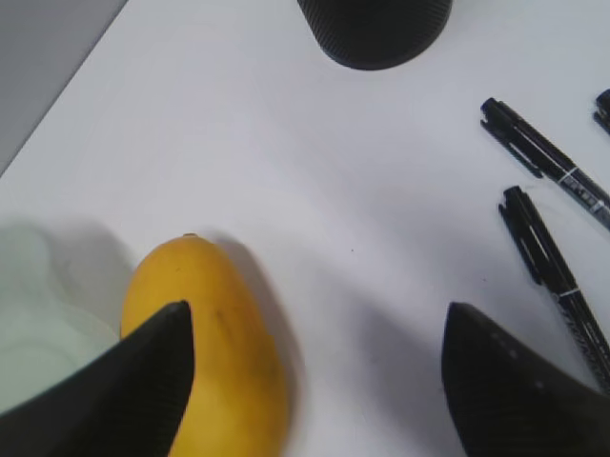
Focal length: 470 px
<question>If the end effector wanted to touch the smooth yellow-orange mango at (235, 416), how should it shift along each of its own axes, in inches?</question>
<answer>1.2 inches left, then 2.9 inches down, then 1.8 inches forward.</answer>
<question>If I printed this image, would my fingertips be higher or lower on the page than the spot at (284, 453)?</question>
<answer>Higher.</answer>
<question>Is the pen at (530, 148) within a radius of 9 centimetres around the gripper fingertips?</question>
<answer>No.</answer>
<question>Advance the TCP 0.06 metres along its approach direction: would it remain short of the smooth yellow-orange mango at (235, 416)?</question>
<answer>No.</answer>
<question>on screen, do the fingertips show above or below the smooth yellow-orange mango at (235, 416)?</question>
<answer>Above.</answer>
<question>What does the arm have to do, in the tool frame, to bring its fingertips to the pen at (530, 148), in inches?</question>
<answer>3.9 inches right, then 0.9 inches up, then 4.2 inches forward.</answer>
